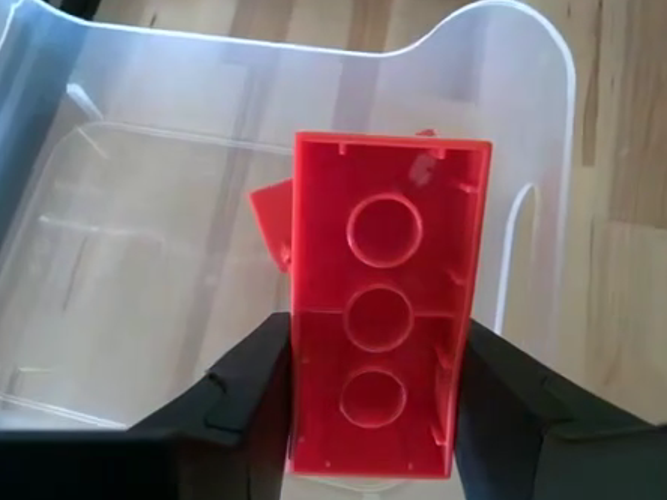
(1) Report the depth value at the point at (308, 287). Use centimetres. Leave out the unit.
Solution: 8.5
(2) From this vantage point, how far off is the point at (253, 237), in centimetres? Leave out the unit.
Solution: 18.4
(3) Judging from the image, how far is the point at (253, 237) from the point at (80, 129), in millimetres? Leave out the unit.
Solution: 89
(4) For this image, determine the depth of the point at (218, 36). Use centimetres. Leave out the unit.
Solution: 21.2
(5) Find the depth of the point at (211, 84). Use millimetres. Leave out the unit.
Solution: 204
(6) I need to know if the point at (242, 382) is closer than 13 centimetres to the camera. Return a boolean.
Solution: True
